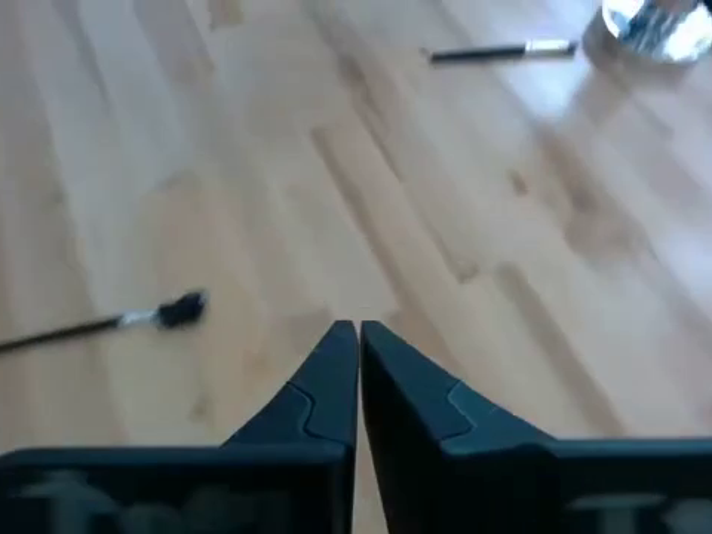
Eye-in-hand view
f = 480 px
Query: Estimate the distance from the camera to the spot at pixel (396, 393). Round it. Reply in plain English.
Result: I'd estimate 3 inches.
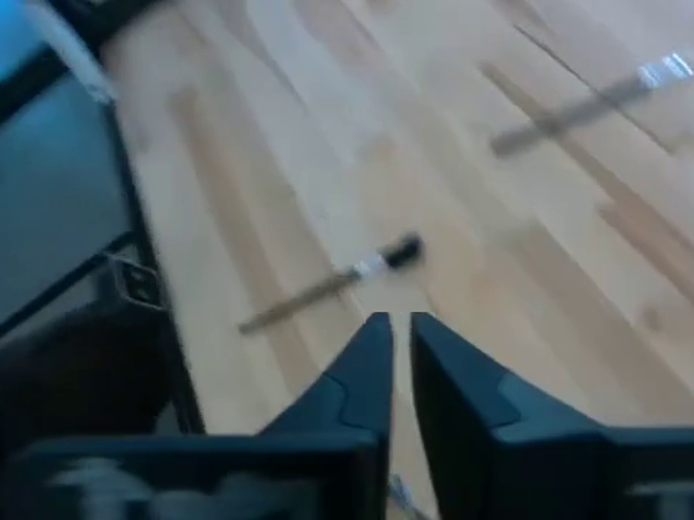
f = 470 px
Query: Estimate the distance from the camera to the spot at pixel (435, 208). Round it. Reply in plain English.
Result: I'd estimate 13 inches.
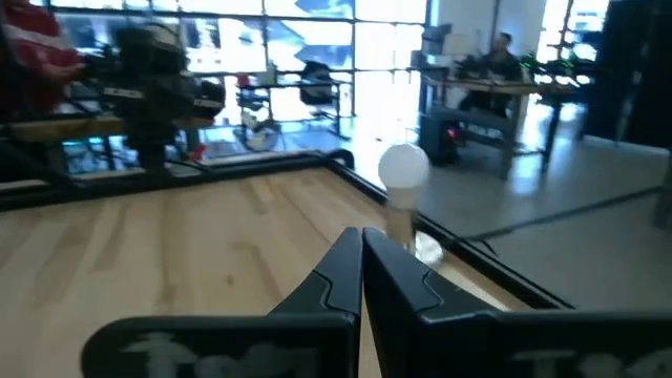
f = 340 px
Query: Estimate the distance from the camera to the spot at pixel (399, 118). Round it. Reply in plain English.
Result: I'd estimate 188 inches.
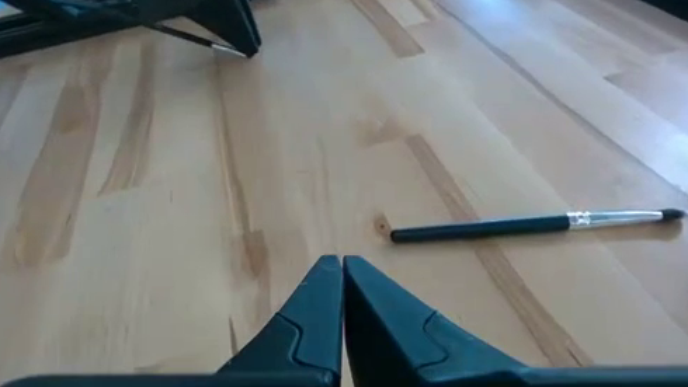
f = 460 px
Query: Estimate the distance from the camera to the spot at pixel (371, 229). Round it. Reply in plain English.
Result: I'd estimate 9 inches.
